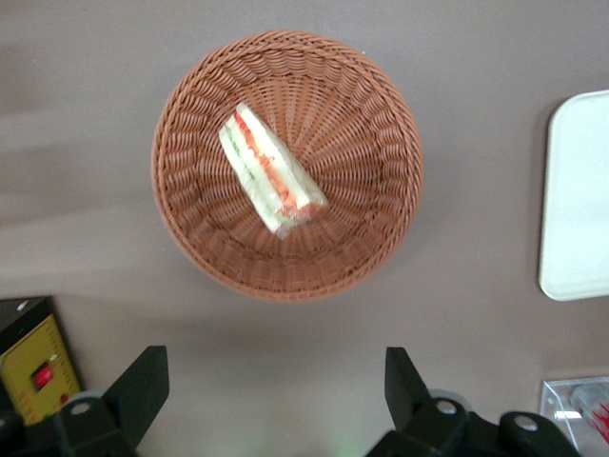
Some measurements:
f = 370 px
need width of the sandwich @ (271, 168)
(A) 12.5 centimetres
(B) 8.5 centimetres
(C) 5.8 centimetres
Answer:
C
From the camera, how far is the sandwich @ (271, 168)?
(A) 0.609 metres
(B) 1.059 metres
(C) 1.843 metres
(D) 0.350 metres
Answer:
D
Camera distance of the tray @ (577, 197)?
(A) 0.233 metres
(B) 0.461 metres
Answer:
B
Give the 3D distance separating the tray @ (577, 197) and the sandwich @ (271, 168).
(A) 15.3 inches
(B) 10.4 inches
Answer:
A
